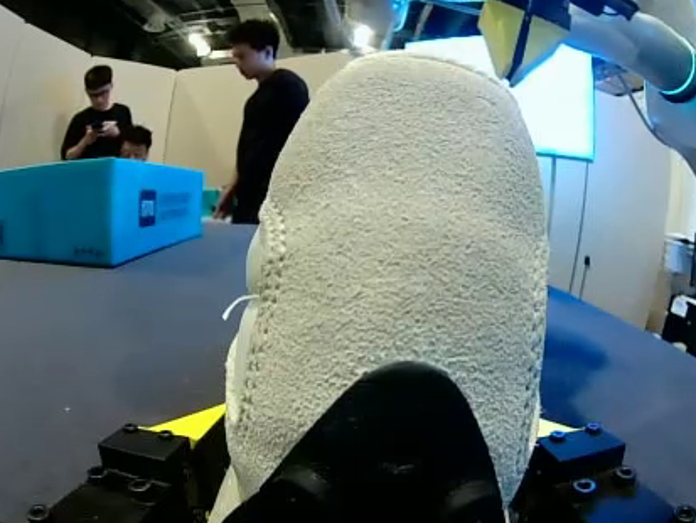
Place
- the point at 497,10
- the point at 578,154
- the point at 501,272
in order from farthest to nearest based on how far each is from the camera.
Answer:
1. the point at 578,154
2. the point at 497,10
3. the point at 501,272

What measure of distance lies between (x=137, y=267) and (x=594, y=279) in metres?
2.671

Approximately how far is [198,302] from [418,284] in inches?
10.83

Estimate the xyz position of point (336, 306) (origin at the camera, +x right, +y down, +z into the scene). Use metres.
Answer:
(-0.003, 0.010, 0.079)

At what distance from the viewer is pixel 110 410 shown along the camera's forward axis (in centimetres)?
13.1

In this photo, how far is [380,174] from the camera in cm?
8.6

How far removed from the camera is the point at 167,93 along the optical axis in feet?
8.032

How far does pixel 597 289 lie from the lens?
212.9cm

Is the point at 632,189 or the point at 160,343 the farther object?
the point at 632,189

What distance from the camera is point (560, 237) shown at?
2.138 m

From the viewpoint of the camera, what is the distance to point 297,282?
0.082 meters

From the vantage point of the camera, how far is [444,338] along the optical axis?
0.076 meters

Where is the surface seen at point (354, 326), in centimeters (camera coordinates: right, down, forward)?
(0.1, 1.4, 7.7)

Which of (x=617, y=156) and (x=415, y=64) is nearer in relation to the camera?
(x=415, y=64)

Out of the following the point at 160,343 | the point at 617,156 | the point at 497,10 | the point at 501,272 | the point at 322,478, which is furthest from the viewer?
the point at 617,156

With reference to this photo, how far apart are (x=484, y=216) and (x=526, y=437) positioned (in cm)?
5.7

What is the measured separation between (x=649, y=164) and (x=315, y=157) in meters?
3.010

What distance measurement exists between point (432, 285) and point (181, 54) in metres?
5.882

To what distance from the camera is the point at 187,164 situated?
252.9 cm

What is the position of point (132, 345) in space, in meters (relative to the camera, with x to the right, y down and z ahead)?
(-0.144, 0.054, 0.201)

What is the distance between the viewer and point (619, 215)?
2023 millimetres

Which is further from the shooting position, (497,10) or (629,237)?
(629,237)

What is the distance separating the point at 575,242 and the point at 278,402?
102.40 inches
